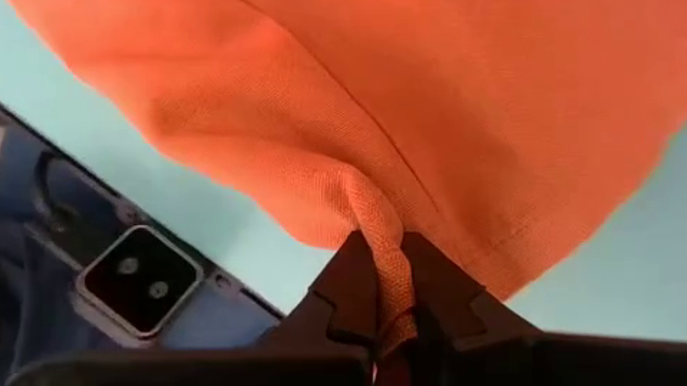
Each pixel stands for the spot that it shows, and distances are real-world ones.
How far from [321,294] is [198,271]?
6.95 inches

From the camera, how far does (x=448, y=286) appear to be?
7.7cm

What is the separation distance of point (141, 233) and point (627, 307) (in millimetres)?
209

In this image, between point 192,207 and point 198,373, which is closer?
point 198,373

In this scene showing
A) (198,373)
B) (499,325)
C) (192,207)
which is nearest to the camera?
(198,373)

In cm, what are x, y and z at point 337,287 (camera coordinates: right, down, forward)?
(-0.1, 1.5, 7.5)

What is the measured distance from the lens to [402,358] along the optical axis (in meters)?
0.09

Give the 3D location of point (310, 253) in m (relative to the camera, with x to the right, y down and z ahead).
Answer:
(-0.015, 0.026, 0.205)

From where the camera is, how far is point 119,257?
221 mm

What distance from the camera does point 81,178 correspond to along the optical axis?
246 millimetres

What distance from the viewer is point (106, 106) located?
0.671 feet

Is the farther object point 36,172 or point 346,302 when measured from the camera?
point 36,172

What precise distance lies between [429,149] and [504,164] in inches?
0.82

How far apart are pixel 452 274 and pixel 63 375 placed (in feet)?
0.20

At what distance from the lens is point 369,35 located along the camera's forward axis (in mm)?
135

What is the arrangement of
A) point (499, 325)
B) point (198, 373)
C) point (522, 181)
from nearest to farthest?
1. point (198, 373)
2. point (499, 325)
3. point (522, 181)

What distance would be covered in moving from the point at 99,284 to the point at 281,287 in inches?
3.33

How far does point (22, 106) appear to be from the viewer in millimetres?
232

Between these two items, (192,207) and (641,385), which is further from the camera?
(192,207)

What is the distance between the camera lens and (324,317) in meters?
0.07

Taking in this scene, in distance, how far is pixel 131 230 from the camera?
0.760ft

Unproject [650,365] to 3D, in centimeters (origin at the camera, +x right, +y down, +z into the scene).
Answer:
(2.2, 1.2, 3.5)

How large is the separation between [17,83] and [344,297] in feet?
0.77
